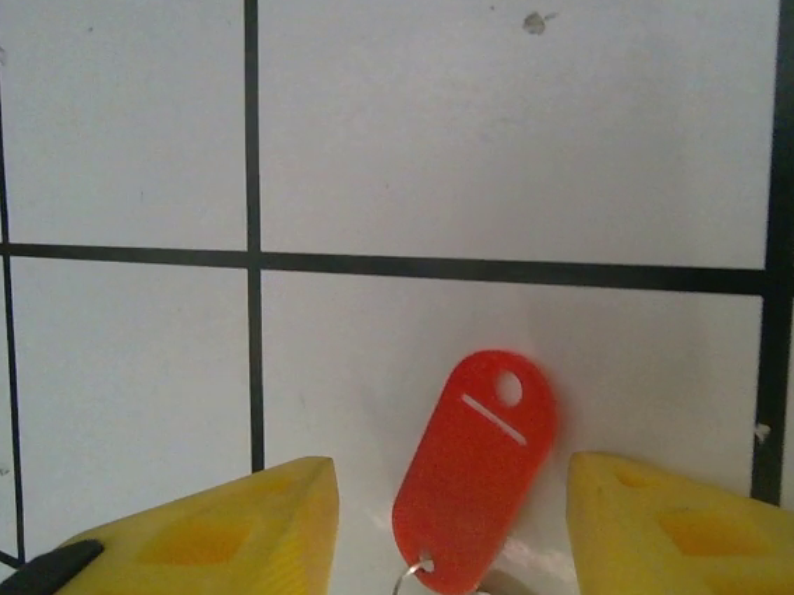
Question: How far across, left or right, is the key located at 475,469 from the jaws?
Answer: right 0.4 cm

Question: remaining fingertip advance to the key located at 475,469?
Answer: 0.6 cm

